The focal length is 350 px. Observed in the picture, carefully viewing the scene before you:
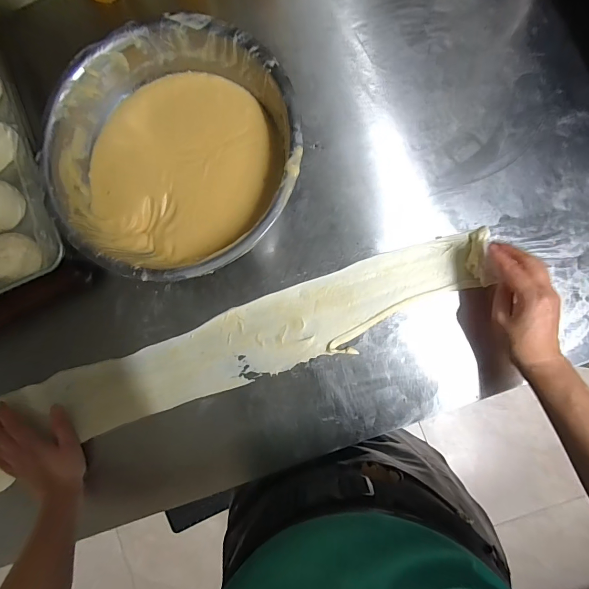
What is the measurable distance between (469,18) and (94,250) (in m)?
0.594

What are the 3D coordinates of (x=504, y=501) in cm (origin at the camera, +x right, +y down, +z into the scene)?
(73.8, 72.7, 123.0)

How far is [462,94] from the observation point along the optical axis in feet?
1.623

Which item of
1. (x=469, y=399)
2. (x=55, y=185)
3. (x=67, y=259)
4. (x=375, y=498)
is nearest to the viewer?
(x=375, y=498)

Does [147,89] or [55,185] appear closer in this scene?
[55,185]

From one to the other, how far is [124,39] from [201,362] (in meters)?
0.422

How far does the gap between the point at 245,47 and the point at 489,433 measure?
1376mm

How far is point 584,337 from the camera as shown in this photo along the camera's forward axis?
45.5 centimetres

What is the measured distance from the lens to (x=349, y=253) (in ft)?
1.588

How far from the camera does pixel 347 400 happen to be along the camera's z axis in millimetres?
469

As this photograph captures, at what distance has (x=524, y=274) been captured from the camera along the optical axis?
38.8cm

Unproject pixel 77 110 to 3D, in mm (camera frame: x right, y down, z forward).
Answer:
(-280, -236, 454)

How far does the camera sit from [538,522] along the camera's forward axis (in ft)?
3.864

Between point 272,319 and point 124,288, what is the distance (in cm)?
22.0

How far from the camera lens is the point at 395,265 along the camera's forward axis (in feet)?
1.571

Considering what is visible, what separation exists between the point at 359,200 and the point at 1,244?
19.62 inches

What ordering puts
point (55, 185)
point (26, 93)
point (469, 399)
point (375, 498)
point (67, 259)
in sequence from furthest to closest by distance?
point (469, 399) → point (26, 93) → point (67, 259) → point (55, 185) → point (375, 498)

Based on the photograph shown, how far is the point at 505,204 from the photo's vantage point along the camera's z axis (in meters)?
0.475

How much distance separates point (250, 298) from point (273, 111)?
24.8 centimetres

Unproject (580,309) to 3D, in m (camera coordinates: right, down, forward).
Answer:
(0.371, 0.020, 0.459)

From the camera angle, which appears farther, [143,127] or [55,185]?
[143,127]

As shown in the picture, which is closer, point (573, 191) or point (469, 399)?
point (573, 191)

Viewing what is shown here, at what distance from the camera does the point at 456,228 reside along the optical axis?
1.570ft
